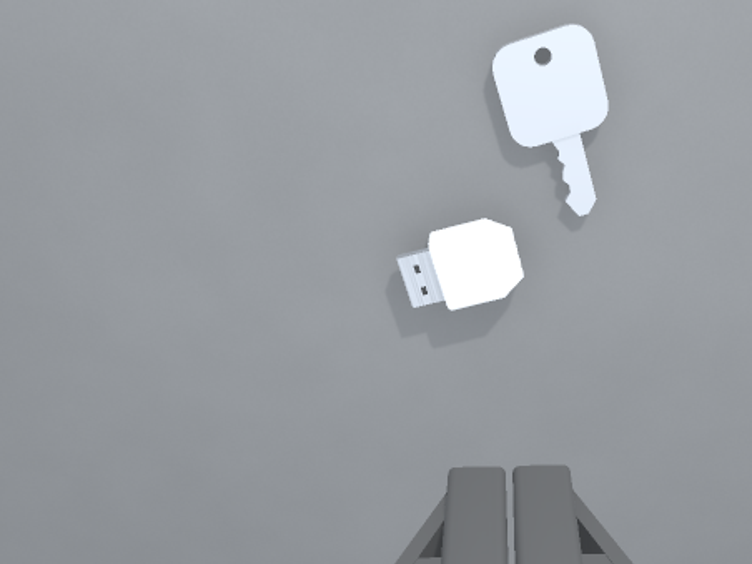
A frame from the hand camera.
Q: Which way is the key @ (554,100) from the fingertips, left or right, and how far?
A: Right by 1.2 cm
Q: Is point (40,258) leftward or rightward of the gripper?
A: Left
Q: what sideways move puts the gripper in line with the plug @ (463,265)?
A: Left by 1.0 cm
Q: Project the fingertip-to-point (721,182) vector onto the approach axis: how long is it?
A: 11.4 cm
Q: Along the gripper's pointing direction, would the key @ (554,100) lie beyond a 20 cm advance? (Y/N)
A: N
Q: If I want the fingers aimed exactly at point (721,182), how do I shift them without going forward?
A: Right by 5.5 cm / up by 0.8 cm
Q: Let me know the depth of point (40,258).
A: 20.2 cm
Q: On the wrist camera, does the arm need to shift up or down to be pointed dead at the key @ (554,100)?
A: Up
